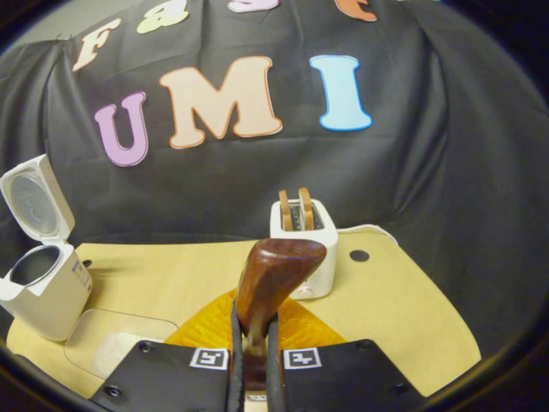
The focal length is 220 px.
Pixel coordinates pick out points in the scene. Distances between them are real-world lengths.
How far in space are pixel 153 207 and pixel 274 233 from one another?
23.35 inches

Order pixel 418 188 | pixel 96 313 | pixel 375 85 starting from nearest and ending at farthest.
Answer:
1. pixel 96 313
2. pixel 375 85
3. pixel 418 188

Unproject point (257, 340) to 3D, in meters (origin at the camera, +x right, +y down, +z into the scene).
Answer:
(-0.007, 0.083, 0.093)

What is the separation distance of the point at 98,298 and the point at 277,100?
87.3 centimetres

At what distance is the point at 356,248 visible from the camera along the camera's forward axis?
606 mm

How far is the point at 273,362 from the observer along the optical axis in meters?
0.065

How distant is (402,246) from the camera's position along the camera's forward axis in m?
0.760

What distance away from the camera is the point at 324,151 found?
67.4 cm

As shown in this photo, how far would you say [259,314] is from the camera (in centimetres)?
9.0

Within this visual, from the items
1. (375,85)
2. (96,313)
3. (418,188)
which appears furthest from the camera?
(418,188)

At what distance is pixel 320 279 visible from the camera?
397mm

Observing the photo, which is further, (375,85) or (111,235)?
(111,235)

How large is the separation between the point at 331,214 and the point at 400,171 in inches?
12.78

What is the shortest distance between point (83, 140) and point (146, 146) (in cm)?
35.8

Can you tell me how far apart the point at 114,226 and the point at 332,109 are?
1.045m

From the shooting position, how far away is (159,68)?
0.531 m

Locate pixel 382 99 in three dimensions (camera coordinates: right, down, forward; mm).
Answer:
(388, -416, 584)

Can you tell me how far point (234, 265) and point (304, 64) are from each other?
0.762 meters

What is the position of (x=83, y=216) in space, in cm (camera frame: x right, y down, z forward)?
(-91.8, 6.0, 71.2)

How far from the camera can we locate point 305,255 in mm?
78

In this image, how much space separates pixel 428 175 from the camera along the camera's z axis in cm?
65.8

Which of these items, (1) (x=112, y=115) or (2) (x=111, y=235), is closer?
(1) (x=112, y=115)

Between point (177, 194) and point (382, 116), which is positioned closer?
point (382, 116)
